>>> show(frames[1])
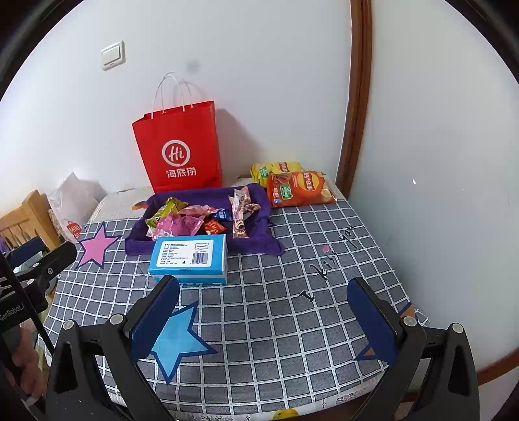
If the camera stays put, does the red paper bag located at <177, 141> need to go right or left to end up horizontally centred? Right.
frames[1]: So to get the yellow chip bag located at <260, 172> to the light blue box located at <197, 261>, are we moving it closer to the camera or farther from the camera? Closer.
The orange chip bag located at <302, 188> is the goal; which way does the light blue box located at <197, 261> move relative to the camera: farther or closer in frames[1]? Farther.
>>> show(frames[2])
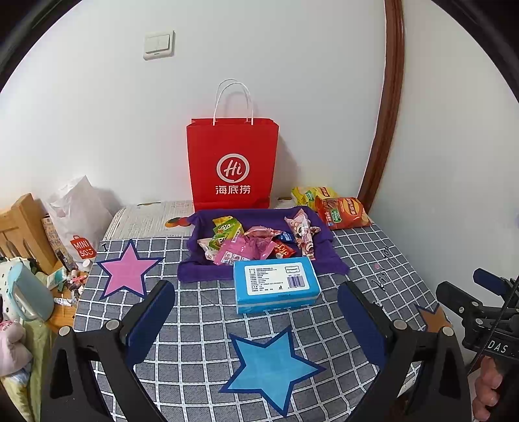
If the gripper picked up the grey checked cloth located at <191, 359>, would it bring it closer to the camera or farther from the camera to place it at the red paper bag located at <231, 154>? Farther.
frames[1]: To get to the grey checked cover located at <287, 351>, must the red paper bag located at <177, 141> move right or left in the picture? Right.
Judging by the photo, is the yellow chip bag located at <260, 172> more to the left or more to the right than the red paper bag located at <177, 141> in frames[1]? Right.
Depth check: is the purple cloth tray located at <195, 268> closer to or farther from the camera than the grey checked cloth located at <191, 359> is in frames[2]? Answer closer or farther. Farther.
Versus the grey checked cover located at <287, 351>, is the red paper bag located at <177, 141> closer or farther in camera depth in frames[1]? Farther.
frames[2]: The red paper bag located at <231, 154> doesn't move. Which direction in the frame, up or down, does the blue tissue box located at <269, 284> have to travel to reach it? Up.
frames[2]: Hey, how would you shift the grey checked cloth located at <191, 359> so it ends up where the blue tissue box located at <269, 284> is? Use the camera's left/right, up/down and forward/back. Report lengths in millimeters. Right: 130 mm, up: 117 mm and forward: 80 mm.
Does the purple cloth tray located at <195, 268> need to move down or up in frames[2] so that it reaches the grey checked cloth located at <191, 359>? Down.
